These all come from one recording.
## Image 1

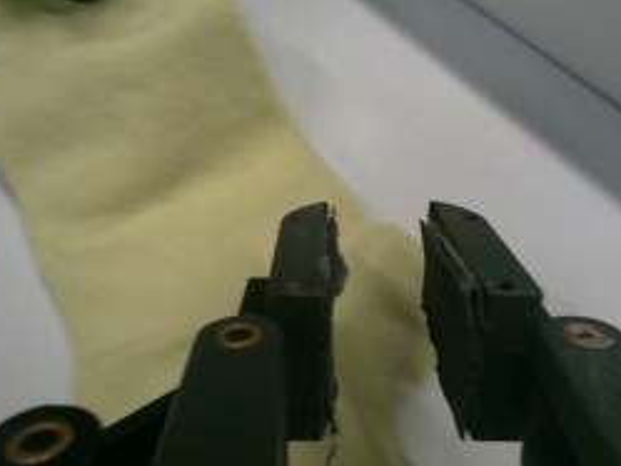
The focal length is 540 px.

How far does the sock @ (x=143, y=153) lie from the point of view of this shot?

roughly 14.3 cm

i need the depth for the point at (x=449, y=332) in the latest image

roughly 8.0 cm

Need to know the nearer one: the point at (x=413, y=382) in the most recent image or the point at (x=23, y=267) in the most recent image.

the point at (x=413, y=382) in the most recent image

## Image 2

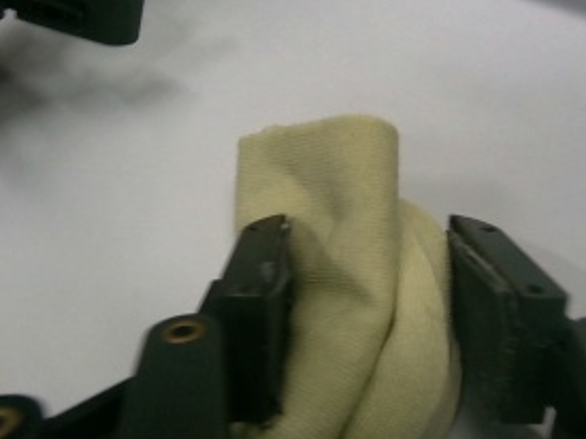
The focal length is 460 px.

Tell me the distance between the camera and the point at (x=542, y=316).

roughly 6.4 cm

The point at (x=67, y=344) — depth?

roughly 14.3 cm

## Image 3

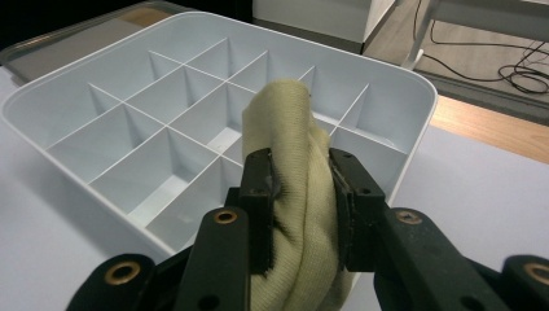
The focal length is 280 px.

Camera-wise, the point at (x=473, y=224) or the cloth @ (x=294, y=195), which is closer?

the cloth @ (x=294, y=195)

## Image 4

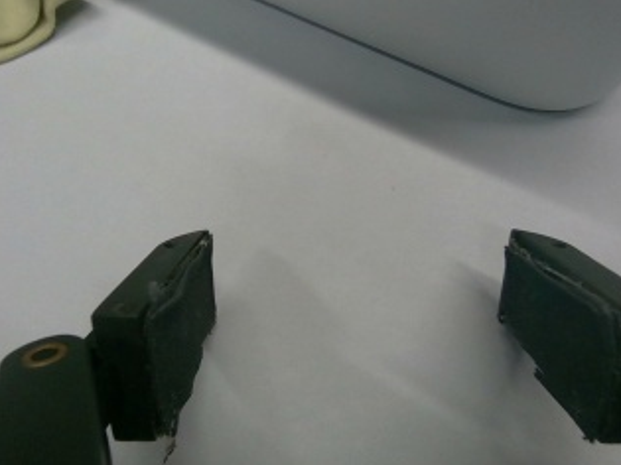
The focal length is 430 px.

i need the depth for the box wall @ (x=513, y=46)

roughly 11.7 cm

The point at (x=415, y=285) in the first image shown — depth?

roughly 11.8 cm

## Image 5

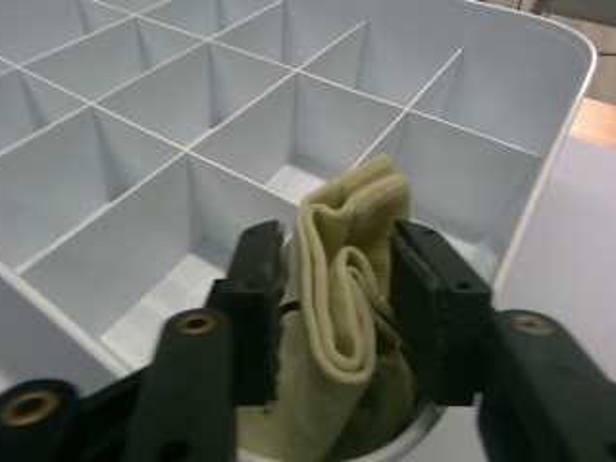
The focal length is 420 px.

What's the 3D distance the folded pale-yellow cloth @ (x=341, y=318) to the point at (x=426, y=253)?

roughly 2.1 cm

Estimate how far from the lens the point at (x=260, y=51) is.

roughly 27.9 cm

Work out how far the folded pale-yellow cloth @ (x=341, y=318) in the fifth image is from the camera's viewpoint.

roughly 7.8 cm

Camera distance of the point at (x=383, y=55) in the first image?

roughly 18.7 cm

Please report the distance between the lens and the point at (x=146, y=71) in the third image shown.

roughly 34.0 cm

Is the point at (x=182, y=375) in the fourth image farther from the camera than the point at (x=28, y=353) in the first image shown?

no

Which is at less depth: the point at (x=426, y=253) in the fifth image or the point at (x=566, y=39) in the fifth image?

the point at (x=426, y=253) in the fifth image

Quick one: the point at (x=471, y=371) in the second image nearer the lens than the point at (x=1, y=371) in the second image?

yes

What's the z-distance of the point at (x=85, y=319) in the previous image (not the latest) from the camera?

roughly 10.7 cm

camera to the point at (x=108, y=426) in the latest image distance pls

roughly 6.0 cm

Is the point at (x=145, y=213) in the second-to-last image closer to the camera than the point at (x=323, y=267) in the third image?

no

